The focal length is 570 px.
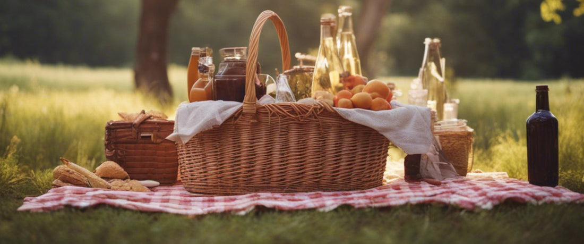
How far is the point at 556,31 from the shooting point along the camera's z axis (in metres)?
20.2

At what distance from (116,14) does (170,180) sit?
23213mm

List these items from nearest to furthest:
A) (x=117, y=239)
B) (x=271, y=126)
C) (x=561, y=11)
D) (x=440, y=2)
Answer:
(x=117, y=239) < (x=271, y=126) < (x=561, y=11) < (x=440, y=2)

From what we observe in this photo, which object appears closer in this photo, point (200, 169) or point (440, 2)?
point (200, 169)

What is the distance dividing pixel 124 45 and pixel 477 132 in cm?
2107

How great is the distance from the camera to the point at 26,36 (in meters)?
20.4

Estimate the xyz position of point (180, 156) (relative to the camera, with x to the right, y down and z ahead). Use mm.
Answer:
(-612, 190, 3164)

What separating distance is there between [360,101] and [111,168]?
146 centimetres

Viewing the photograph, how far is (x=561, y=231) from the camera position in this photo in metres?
2.15

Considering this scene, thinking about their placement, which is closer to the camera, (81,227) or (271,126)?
(81,227)

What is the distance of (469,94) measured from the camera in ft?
28.0

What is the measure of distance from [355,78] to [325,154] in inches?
22.3

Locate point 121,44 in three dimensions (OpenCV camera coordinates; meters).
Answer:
(-7.12, -3.23, 23.95)

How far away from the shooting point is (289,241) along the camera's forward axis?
6.55 feet

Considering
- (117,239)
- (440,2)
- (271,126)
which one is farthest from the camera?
(440,2)

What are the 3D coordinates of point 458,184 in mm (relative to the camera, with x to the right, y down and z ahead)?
(890, 332, 3074)

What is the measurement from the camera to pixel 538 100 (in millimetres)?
3064

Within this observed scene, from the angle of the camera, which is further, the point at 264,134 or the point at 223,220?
the point at 264,134

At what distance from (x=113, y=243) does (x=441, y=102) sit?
252cm

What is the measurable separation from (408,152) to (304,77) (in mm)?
740

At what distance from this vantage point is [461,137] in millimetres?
3443

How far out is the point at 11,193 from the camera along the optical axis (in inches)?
125

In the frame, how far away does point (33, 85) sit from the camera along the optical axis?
5520 millimetres
